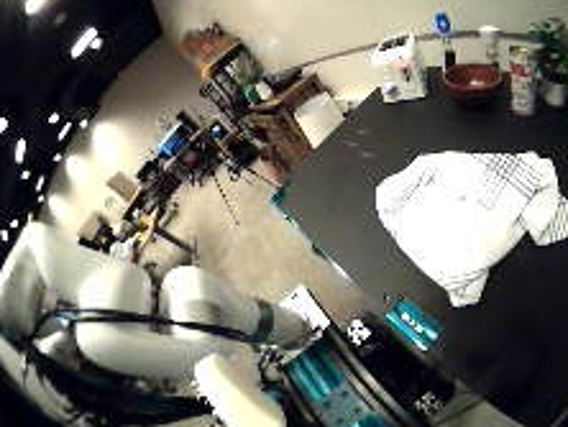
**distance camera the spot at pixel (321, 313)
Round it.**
Approx. 0.4 m.

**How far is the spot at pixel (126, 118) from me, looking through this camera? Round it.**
Approx. 4.2 m.

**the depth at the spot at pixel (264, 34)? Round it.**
Approx. 1.3 m.

